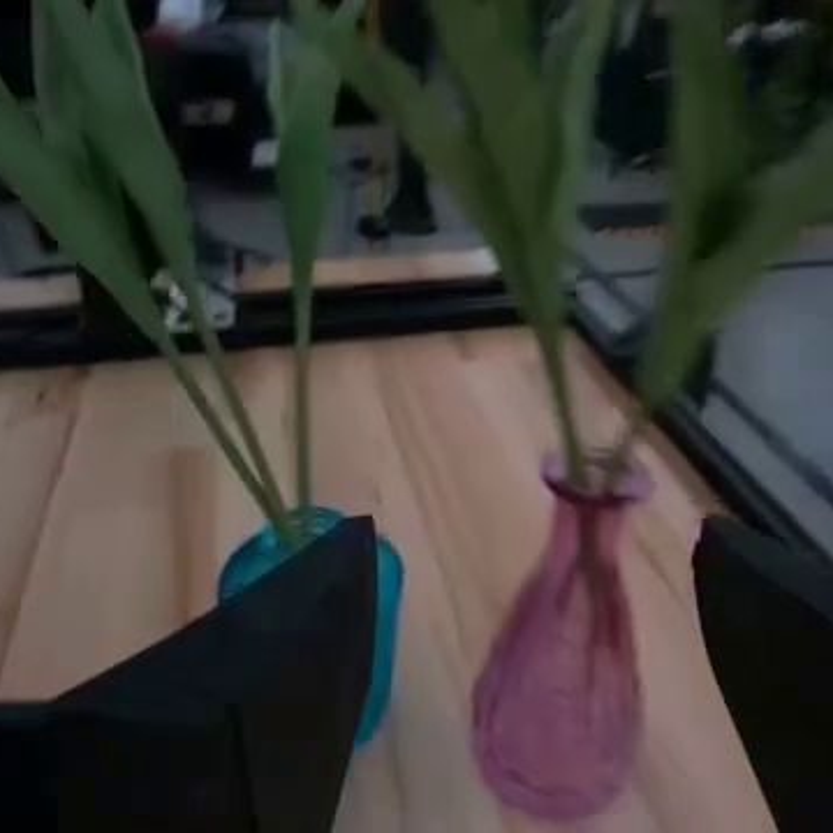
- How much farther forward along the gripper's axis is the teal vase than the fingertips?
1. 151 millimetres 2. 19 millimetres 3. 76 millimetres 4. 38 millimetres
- 1
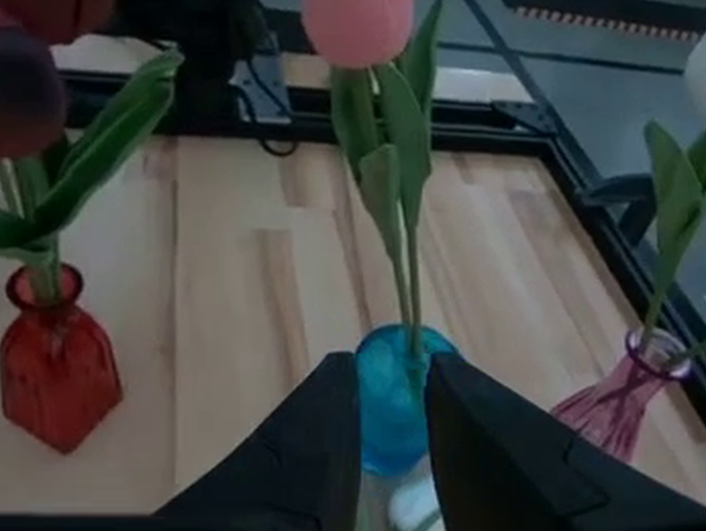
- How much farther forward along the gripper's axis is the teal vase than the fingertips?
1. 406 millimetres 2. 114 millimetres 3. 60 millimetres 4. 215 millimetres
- 4
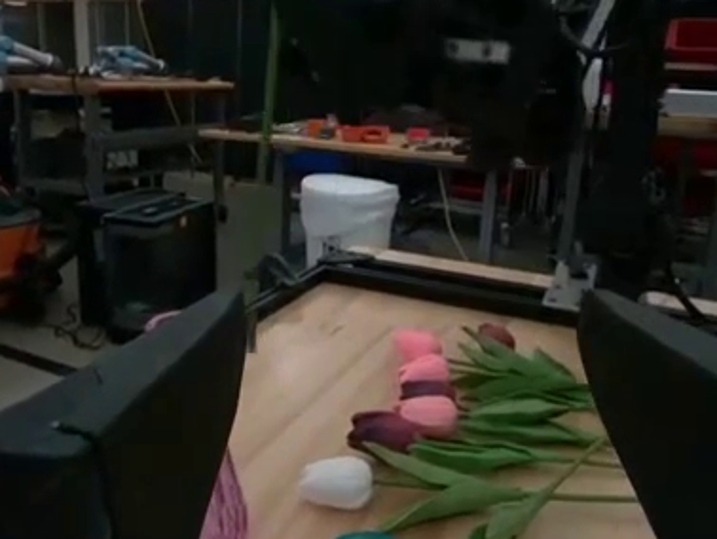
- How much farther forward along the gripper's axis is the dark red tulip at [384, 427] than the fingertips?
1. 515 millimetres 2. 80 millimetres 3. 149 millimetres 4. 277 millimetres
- 4
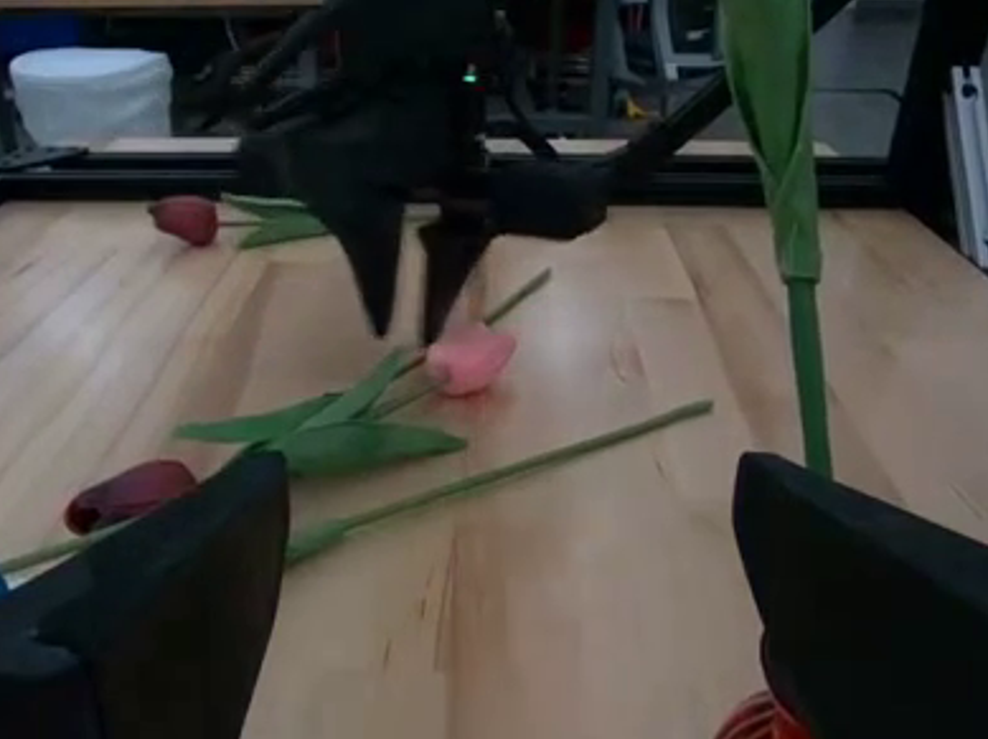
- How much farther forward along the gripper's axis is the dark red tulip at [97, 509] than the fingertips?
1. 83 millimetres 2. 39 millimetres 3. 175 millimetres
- 3
